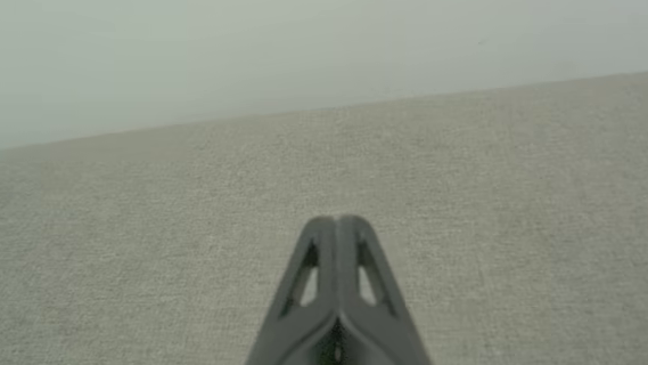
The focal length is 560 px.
**How far does the camera sit from the point at (562, 128)?
A) 96.7 centimeters
B) 39.7 centimeters
C) 62.0 centimeters
D) 150.9 centimeters**
B

**What depth would a depth sensor at the camera report for the point at (48, 350)?
A) 8.1 centimeters
B) 12.4 centimeters
C) 19.1 centimeters
D) 29.4 centimeters**
D

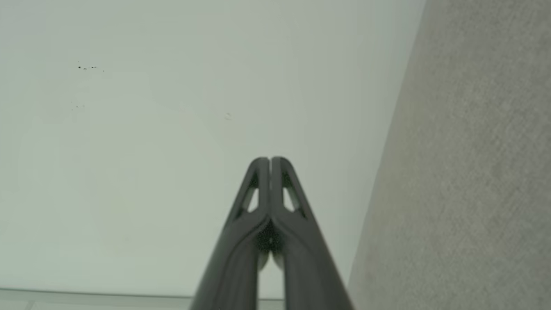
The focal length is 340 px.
**How far does the camera sit from the point at (380, 24)?
A) 90.0 centimeters
B) 32.7 centimeters
C) 19.7 centimeters
D) 54.2 centimeters**
D

**What depth would a depth sensor at the camera report for the point at (478, 120)?
A) 12.2 centimeters
B) 22.4 centimeters**
B

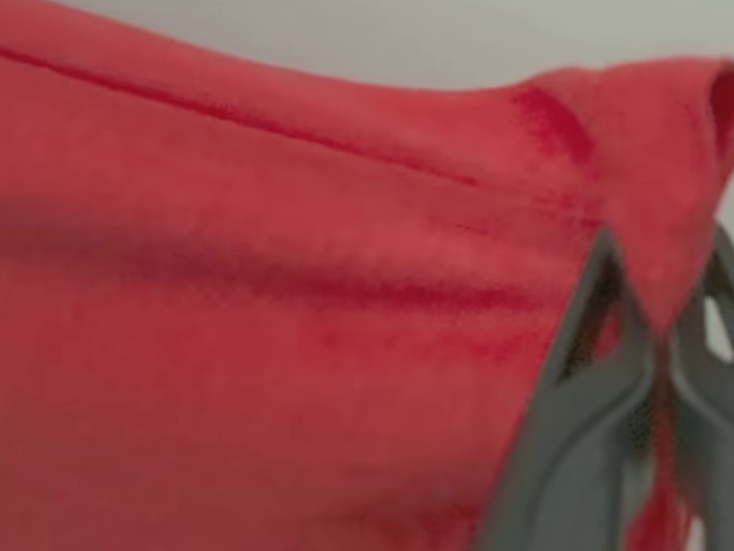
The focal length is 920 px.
**How far does the camera sit from the point at (678, 17)?
A) 23.4 centimeters
B) 41.6 centimeters**
A

**What depth would a depth sensor at the camera report for the point at (543, 34)?
A) 37.9 centimeters
B) 25.0 centimeters**
B

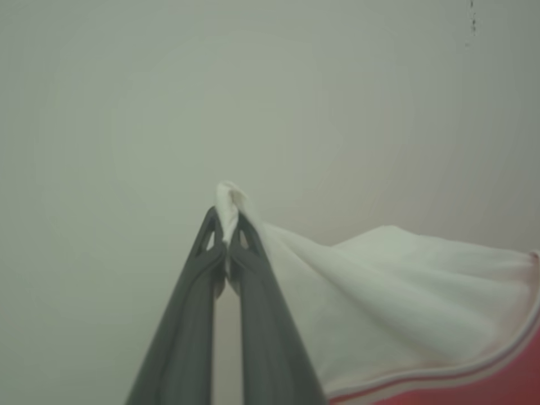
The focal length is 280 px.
**How far does the camera sit from the point at (43, 48)?
A) 16.7 centimeters
B) 26.8 centimeters
C) 6.4 centimeters
D) 10.3 centimeters**
B

**What depth would a depth sensor at the camera report for the point at (390, 178)?
A) 113.7 centimeters
B) 54.7 centimeters
C) 26.3 centimeters**
C

